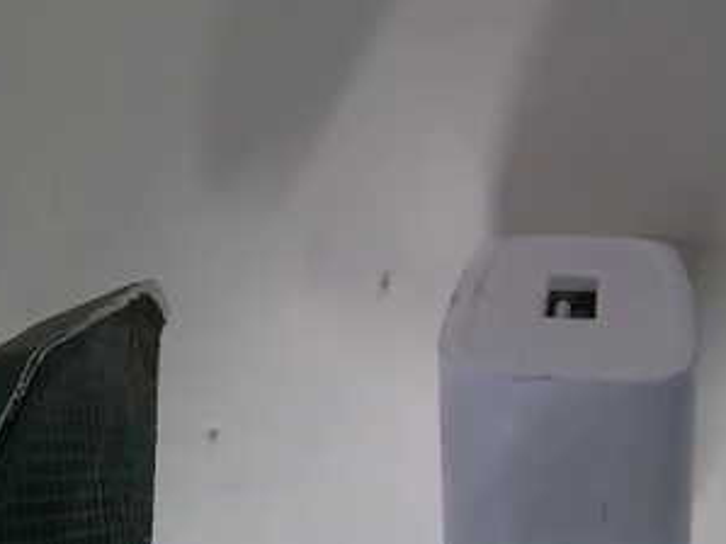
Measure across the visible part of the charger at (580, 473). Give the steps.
Real size ≈ 2.2 cm
Edge pixels: (443, 473), (690, 473)
Size in pixels = 690 − 443 = 247 px
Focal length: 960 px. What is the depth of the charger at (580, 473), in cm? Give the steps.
Depth = focal length × real size / size in pixels = 960 × 2.2 / 247 = 8.6 cm
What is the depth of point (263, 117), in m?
0.115
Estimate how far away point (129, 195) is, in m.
0.121
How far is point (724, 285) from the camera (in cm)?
10.8
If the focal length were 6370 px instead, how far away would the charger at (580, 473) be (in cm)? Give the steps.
Depth = focal length × real size / size in pixels = 6370 × 2.2 / 247 = 56.7 cm
